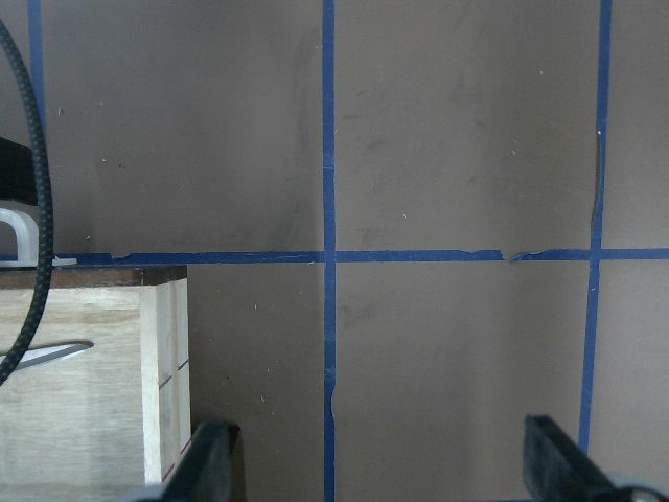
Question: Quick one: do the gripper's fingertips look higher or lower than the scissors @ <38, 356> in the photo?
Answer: Lower.

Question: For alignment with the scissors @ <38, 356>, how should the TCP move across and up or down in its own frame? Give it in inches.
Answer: Left: 7.9 in, down: 0.9 in.

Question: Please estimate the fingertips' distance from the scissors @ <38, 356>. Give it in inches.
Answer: 9.7 in.

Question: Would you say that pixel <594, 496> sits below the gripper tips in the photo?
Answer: Yes.

